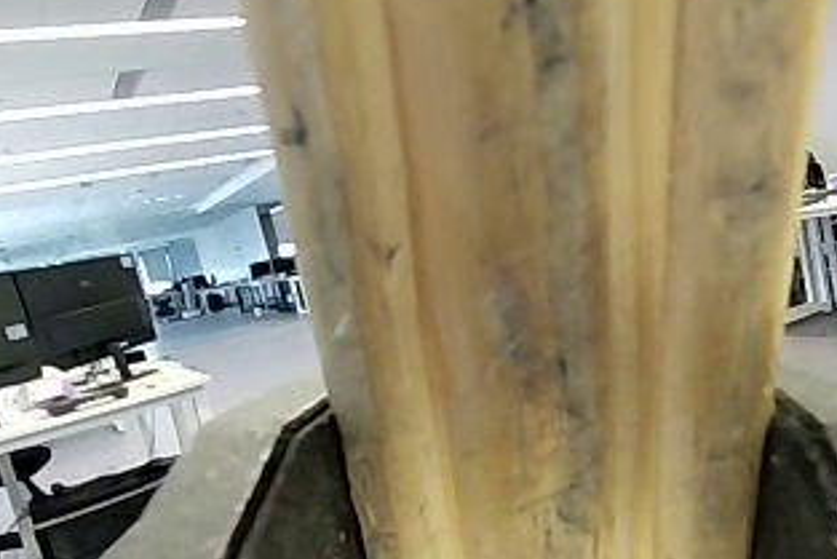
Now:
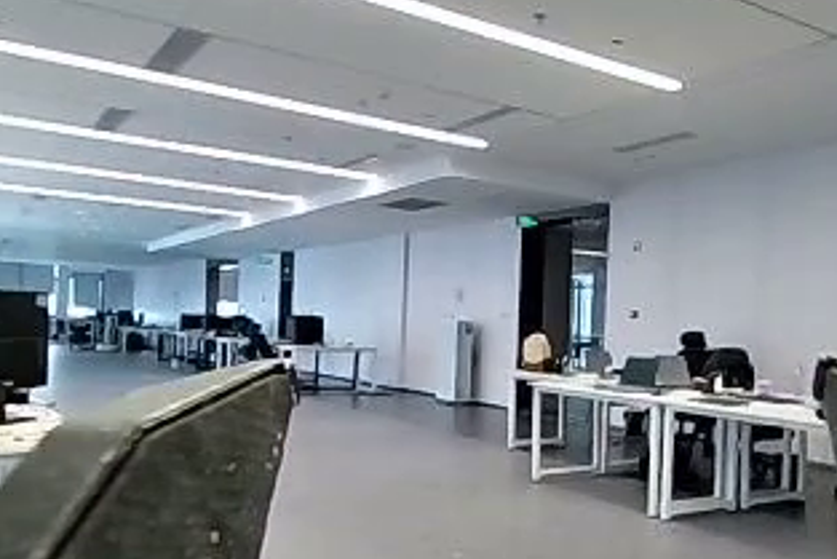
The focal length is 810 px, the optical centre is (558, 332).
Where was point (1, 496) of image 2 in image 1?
on the gripper
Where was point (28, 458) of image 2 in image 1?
on the gripper
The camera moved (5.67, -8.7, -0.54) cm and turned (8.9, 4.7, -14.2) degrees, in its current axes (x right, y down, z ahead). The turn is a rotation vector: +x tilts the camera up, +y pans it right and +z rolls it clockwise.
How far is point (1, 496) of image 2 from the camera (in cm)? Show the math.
In image 1: it moves with the camera, so can't triangulate
Depth ~ 6.1 cm
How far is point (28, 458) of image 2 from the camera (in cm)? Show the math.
In image 1: it moves with the camera, so can't triangulate
Depth ~ 6.4 cm
